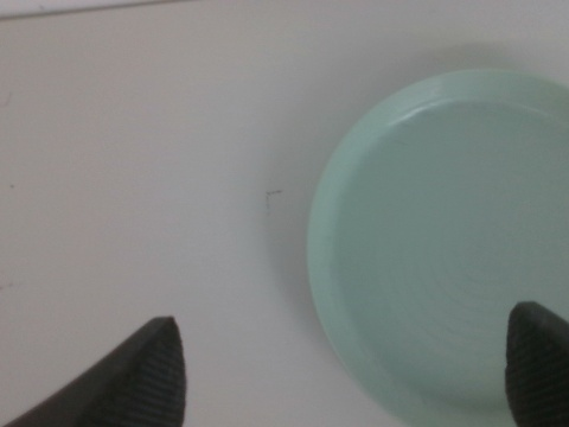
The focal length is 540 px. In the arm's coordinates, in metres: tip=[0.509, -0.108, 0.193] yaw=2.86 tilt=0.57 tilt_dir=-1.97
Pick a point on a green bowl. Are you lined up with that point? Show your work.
Green bowl: pixel (492, 239)
Spot straight below the gripper: (320, 338)
Gap right in the picture ≈ 0.096 m
Gap up in the picture ≈ 0.050 m
Picture right, in the arm's axes = (cos(yaw), sin(yaw)) = (cos(2.86), sin(2.86)) = (-0.961, 0.278)
Picture up, in the arm's axes = (-sin(yaw), cos(yaw)) = (-0.278, -0.961)
Move = gap right · picture right + gap up · picture up = 0.096 · (-0.961, 0.278) + 0.050 · (-0.278, -0.961) = (-0.106, -0.021) m
New position = tip + move = (0.509, -0.108) + (-0.106, -0.021) = (0.403, -0.129) m
Length of the move = √((-0.106)² + (-0.021)²) = 0.108 m
Lined up (within 0.02 m)? 0.108 ≥ 0.02, so no
